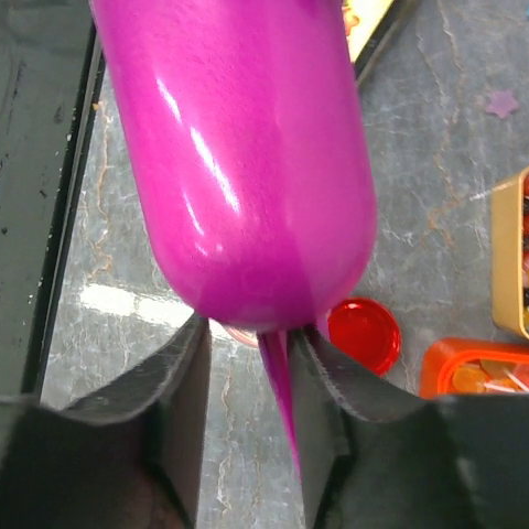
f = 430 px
> Which is nearer to the fingers' tips: the purple scoop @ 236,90 or the round red lid?
1. the purple scoop 2. the round red lid
1
> Along the line the hand is pointing, how far ahead of the fingertips does the orange tray @ 449,355 lie? Roughly is fine.
6 cm
> Which way to the orange tray @ 449,355 from the tool tip, left or right?
1. left 2. right
2
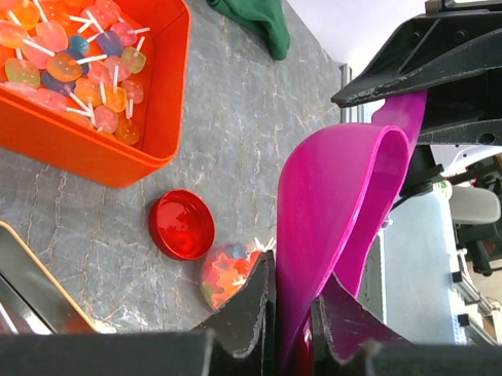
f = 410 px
> Which is nearer to the fingers' tips: the purple scoop @ 341,182 or the orange bin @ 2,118?
1. the purple scoop 2. the orange bin
1
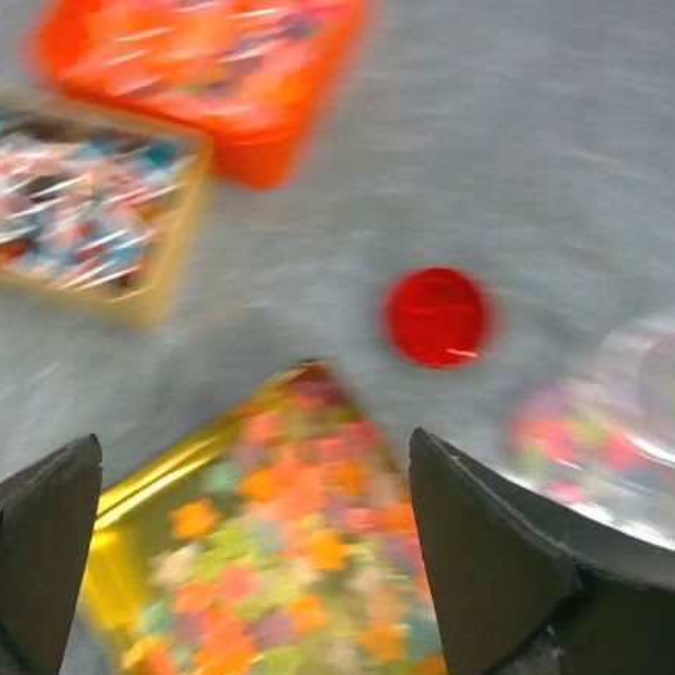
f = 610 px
> Which is nearer to the fingers' tips: the shallow gold-rimmed rectangular tin @ 256,599 or the red lid?
1. the shallow gold-rimmed rectangular tin 2. the red lid
1
